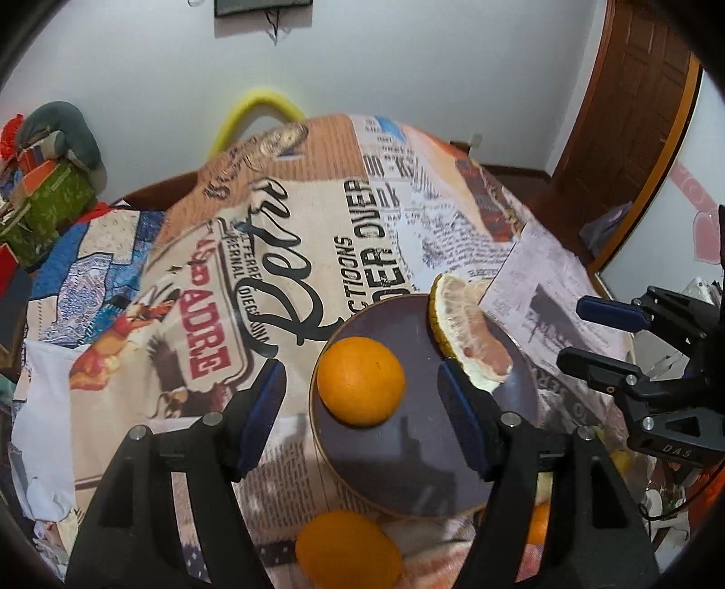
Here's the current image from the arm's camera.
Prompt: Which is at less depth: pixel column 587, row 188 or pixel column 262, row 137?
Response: pixel column 262, row 137

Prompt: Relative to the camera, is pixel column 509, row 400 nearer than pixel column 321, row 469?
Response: No.

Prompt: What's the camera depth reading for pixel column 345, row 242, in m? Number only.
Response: 0.336

